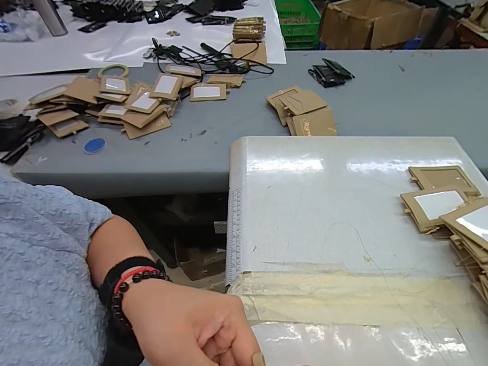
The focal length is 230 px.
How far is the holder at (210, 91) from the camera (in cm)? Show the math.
Edges: (189, 93), (226, 91)
Actual size ≈ 11.4 cm
Size in the image = √((226 - 189)² + (93 - 91)²) = 37 px
Depth = focal length × actual size / size in the image = 230 × 11.4 / 37 = 70.9 cm
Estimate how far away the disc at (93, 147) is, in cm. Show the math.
Edges: (83, 149), (105, 142)
Actual size ≈ 5.8 cm
Size in the image = √((105 - 83)² + (149 - 142)²) = 23 px
Depth = focal length × actual size / size in the image = 230 × 5.8 / 23 = 58.0 cm
